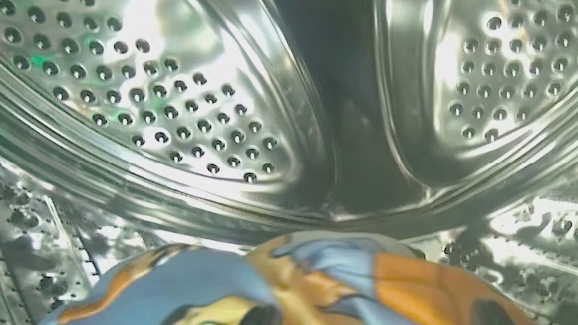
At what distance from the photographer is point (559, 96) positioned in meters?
0.295

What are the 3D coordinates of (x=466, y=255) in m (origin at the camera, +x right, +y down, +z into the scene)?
(0.125, 0.065, 0.327)

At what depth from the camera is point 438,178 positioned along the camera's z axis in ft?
1.130

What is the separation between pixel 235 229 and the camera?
36.7cm

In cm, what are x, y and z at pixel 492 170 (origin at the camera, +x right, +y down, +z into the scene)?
(14.2, 0.4, 32.7)

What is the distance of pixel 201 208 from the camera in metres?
0.367

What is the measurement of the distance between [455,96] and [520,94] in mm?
42

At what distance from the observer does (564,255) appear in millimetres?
271

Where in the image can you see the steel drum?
[151,81]

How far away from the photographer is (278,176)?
364 mm

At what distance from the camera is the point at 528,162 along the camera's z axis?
314mm

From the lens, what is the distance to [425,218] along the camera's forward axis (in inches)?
14.05
